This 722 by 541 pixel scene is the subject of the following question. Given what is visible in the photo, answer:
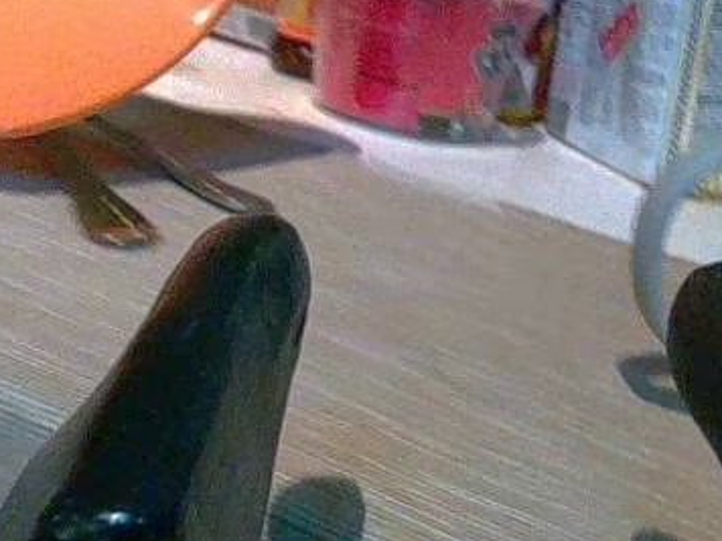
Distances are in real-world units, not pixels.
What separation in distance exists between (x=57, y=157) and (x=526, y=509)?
0.639 ft

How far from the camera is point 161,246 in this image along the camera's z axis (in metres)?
0.23

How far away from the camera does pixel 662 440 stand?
18.3 cm

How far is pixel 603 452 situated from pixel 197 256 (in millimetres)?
117

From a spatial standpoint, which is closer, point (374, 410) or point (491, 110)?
point (374, 410)

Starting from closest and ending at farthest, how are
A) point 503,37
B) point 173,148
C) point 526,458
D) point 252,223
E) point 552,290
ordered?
point 252,223 → point 526,458 → point 552,290 → point 173,148 → point 503,37

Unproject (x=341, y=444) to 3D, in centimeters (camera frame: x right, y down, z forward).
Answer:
(-0.4, 3.4, 16.0)

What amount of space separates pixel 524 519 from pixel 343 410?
0.04 metres

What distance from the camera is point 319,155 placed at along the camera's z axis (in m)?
0.36

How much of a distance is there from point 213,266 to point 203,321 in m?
0.01

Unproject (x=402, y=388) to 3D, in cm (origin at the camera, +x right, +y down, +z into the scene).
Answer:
(1.0, 2.6, 18.4)

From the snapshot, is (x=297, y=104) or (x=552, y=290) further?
(x=297, y=104)

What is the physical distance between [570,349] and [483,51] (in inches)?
9.49

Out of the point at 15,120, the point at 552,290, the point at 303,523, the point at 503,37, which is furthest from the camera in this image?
the point at 503,37

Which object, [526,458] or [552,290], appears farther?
[552,290]

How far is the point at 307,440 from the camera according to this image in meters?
0.16

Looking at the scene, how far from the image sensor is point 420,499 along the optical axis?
149mm

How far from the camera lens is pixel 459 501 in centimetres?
15.0

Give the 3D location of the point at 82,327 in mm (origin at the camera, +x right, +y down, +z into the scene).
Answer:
(-60, 12, 184)

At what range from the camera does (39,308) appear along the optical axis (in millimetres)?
188

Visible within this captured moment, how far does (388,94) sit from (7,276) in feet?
0.86

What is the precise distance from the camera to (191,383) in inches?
2.65

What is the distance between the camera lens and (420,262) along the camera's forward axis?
0.26 m
